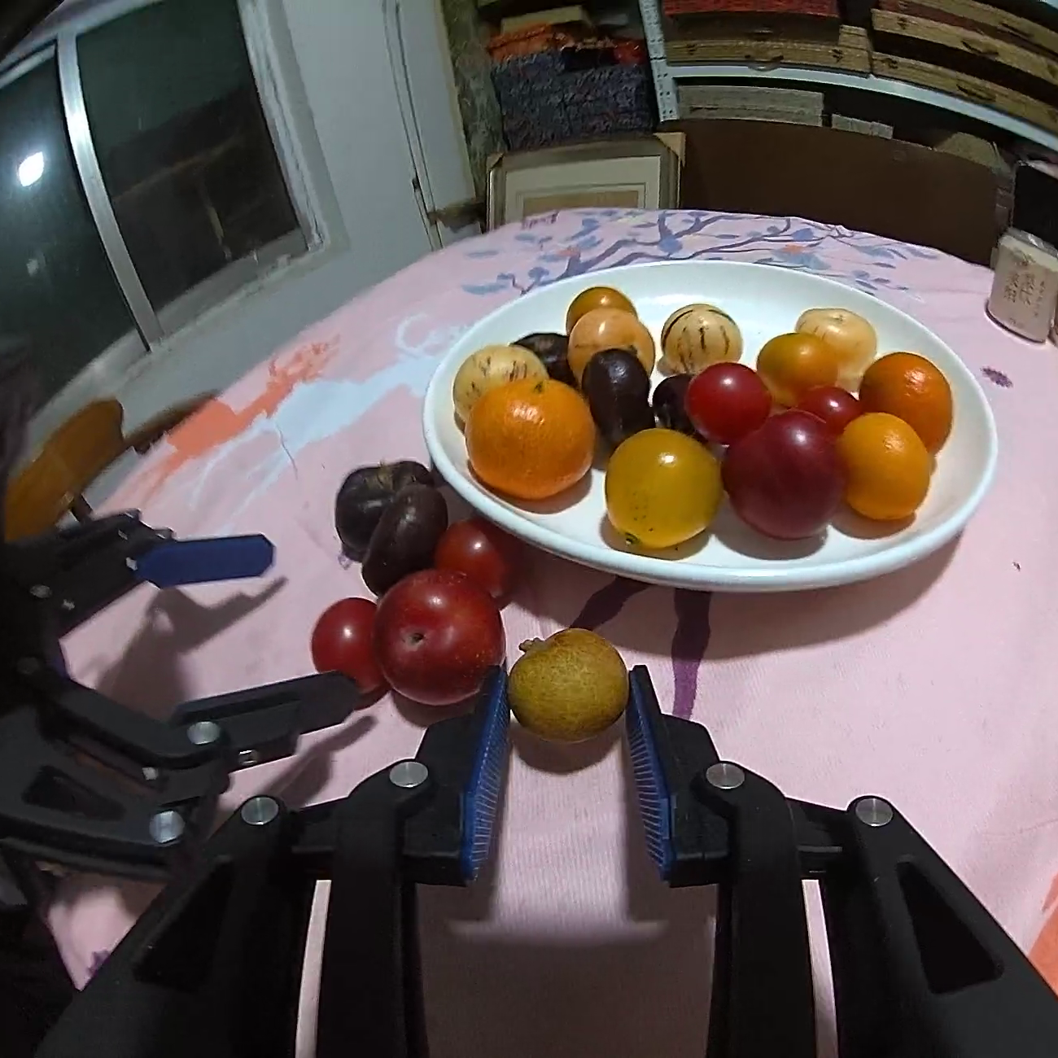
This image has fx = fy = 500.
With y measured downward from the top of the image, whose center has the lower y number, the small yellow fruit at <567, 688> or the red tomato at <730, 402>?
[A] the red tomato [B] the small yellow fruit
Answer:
A
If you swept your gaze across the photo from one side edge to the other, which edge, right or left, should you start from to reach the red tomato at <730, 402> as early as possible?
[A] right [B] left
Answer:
A
